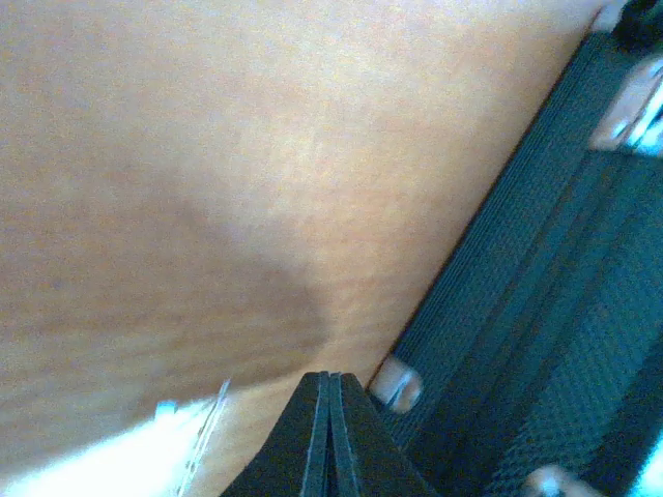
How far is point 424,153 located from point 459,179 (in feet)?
0.064

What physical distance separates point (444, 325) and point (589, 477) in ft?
0.151

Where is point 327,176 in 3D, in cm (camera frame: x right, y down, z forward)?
(0.0, -1.6, 8.9)

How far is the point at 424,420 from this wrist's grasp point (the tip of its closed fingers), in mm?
29

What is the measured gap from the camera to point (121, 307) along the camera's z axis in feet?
0.231

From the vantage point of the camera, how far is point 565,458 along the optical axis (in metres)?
0.085

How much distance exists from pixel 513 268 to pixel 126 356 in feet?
0.320

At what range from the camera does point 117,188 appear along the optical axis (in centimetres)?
6.4

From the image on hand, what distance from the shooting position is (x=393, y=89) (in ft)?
0.303

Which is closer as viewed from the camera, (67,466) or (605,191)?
(67,466)

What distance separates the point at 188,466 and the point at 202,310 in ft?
0.127

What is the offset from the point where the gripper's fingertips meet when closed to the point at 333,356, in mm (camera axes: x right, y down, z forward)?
(1, -6, 14)

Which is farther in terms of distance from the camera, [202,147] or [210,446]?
[210,446]

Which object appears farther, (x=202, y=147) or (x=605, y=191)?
(x=605, y=191)

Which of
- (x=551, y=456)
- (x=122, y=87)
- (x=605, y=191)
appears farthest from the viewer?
(x=605, y=191)

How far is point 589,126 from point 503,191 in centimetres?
3.0

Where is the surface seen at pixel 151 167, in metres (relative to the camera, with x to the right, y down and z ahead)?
(-0.029, -0.014, 0.066)

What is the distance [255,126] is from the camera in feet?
0.246

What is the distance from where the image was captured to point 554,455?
0.087m

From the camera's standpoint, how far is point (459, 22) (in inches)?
3.88

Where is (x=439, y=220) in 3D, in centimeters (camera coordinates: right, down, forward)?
(3.3, -0.9, 11.9)

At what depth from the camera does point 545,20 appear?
120mm

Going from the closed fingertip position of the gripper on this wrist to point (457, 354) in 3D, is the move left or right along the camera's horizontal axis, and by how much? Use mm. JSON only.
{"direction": "right", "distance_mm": 34}

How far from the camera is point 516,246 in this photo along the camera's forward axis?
0.378 ft

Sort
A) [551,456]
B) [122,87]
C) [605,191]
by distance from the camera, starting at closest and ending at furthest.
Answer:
[122,87], [551,456], [605,191]

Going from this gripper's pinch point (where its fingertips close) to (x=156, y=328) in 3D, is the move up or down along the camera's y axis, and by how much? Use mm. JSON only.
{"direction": "up", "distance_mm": 20}

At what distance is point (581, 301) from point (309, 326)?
0.220ft
